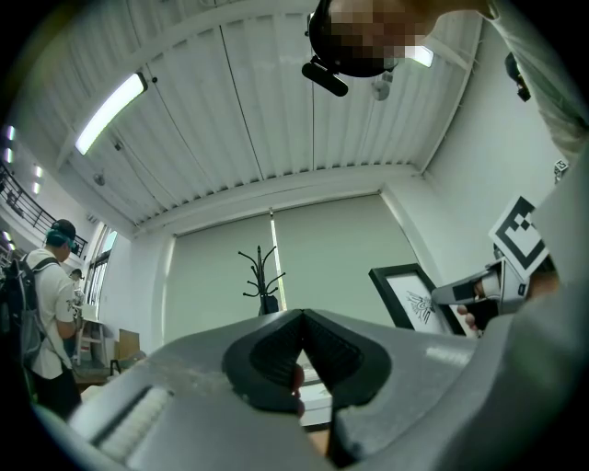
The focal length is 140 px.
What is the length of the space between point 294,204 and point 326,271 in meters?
0.998

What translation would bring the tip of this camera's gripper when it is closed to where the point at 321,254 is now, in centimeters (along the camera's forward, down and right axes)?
(146.3, 12.4, 26.9)

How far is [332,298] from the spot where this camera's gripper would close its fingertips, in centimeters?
139.6

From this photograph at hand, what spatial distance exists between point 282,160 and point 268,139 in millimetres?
334

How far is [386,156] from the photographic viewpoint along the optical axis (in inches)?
67.50

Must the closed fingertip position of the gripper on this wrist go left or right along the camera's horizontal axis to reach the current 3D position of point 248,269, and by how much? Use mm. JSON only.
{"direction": "left", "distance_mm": 591}

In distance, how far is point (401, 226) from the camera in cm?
164.2

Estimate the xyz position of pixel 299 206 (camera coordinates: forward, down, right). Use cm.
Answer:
(191.9, -45.9, 2.8)

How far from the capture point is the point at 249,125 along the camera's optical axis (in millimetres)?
1158

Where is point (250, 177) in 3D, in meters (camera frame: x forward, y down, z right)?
(1.734, -0.842, -0.633)

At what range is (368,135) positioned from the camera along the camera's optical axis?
4.658 feet

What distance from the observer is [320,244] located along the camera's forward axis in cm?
163.4

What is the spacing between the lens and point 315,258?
1.555 m

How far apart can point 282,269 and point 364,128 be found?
197.6 cm

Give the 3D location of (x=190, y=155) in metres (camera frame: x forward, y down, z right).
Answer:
(1.229, -0.983, -1.253)

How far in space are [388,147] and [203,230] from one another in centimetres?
302.2

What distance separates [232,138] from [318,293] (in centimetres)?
191.3

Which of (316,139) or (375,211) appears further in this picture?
(375,211)

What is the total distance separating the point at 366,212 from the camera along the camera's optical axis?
5.890ft

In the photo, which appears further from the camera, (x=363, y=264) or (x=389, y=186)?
(x=389, y=186)

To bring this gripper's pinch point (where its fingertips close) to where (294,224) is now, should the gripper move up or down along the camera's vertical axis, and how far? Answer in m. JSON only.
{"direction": "up", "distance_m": 0.250}

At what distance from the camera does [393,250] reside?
1507mm

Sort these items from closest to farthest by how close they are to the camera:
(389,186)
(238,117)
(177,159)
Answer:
(238,117) → (177,159) → (389,186)

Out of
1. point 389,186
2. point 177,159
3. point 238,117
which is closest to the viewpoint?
point 238,117

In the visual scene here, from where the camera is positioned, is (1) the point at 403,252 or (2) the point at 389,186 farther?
(2) the point at 389,186

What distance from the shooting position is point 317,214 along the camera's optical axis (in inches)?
72.01

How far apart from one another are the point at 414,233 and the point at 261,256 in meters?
1.922
